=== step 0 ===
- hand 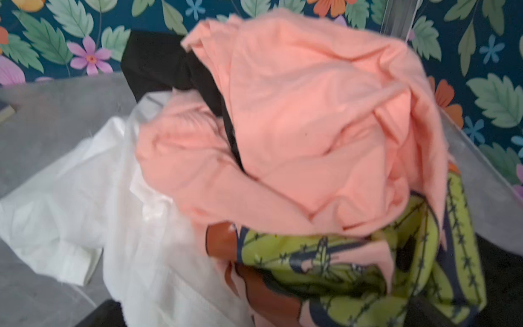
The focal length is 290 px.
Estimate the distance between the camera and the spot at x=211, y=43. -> Roughly 21.0 cm.
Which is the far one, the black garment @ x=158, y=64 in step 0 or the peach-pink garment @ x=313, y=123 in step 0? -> The black garment.
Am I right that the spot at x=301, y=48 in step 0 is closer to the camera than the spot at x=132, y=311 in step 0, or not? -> No.
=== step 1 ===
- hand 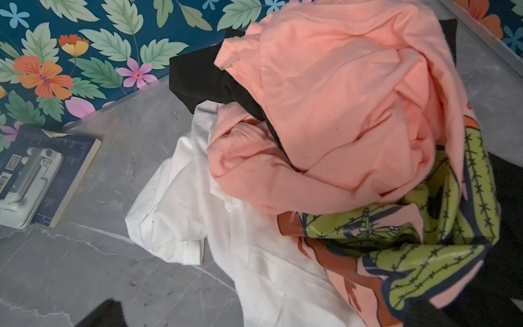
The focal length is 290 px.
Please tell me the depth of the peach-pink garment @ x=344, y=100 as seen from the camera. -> Roughly 21.0 cm.
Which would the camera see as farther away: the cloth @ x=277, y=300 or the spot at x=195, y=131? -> The spot at x=195, y=131.
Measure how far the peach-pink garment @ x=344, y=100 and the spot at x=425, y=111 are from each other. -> Roughly 7.0 cm.
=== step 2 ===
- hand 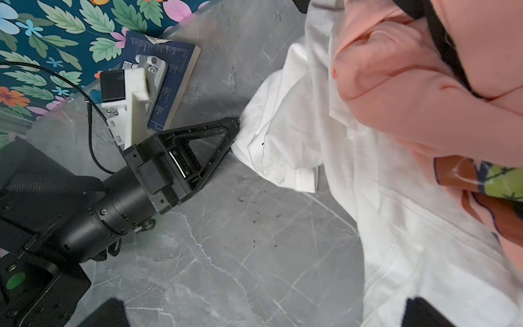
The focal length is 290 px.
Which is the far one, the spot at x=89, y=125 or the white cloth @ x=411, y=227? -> The spot at x=89, y=125.
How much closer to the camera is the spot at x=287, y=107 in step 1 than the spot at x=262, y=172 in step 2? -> 5.8 cm.
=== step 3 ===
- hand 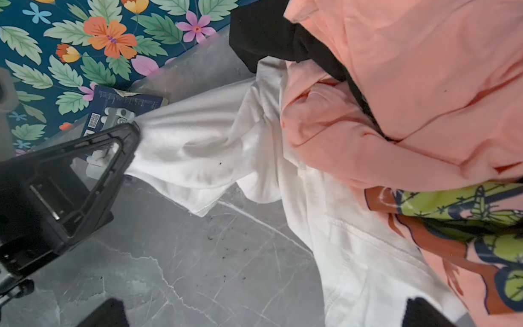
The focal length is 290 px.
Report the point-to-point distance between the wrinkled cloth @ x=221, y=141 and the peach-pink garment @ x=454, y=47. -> Roughly 18.5 cm.
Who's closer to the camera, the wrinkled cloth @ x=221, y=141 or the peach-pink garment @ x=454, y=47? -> The peach-pink garment.
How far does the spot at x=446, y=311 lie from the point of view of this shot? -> Roughly 20.9 cm.
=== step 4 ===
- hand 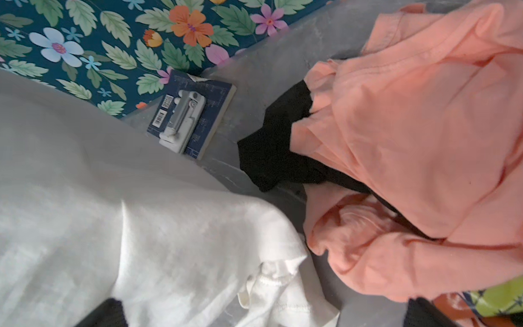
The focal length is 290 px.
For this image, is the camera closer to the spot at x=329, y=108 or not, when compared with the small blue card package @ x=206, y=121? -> Yes.
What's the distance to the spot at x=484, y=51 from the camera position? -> Roughly 19.6 cm.
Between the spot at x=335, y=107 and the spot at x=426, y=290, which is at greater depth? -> The spot at x=335, y=107.
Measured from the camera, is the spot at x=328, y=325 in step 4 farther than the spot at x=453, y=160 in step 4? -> Yes.
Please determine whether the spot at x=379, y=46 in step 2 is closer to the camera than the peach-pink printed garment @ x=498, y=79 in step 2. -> No.
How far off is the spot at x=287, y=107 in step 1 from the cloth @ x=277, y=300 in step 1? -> Roughly 15.0 cm.
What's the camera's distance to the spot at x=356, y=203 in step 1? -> Roughly 20.4 cm.
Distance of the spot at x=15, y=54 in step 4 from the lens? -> Roughly 55.8 cm.
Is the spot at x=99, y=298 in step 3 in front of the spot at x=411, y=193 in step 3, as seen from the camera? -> No.
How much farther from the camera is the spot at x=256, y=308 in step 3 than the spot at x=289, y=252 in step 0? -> 14.0 cm.
